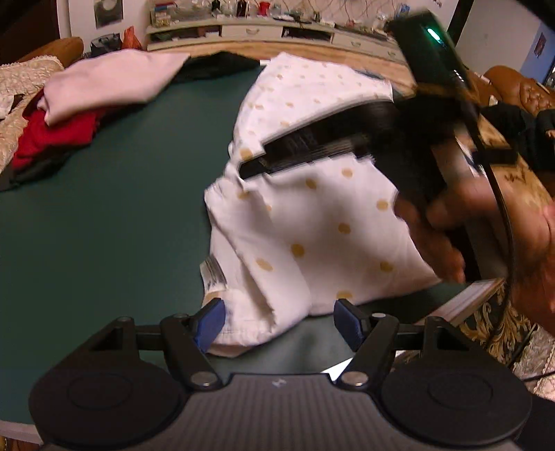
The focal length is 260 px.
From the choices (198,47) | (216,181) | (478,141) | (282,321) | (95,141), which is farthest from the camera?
(198,47)

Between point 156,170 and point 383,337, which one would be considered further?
point 156,170

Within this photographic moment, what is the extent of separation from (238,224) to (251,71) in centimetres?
41.0

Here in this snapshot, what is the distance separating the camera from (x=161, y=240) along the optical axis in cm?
20.9

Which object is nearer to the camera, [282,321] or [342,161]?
[282,321]

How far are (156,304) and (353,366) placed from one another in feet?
0.54

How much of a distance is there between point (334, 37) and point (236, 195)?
225.6cm

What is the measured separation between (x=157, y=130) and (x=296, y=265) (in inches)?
10.24

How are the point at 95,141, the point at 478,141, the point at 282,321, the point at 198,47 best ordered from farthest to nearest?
the point at 198,47, the point at 95,141, the point at 282,321, the point at 478,141

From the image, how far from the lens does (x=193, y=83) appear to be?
15.40 inches

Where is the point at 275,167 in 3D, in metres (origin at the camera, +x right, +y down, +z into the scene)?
(-0.002, -0.045, 0.158)

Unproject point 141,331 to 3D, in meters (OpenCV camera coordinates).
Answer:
(-0.054, 0.036, 0.086)

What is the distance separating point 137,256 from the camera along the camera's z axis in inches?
7.78

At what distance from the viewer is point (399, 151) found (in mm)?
132

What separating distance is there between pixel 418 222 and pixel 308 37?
2253mm

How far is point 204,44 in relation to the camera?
1.46 metres

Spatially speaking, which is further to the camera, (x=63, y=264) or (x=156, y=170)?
(x=156, y=170)

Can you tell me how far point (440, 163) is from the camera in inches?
4.92

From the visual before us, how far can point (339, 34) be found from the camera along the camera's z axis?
5.386 ft

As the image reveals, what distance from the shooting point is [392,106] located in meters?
0.12

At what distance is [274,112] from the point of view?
34.3cm

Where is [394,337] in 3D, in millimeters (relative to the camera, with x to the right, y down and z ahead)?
(41, 35, 81)

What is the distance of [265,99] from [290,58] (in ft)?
0.97
